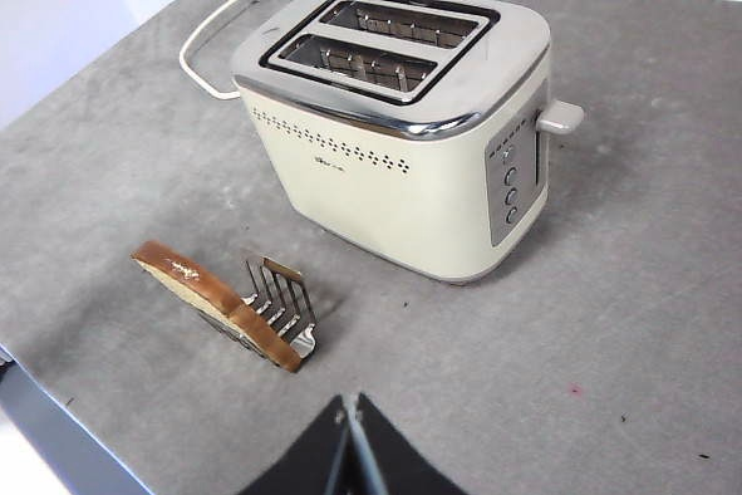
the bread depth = 375 millimetres.
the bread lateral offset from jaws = 108 millimetres left.
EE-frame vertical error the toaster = 48 millimetres up.
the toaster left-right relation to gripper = Right.
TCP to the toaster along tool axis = 282 millimetres.
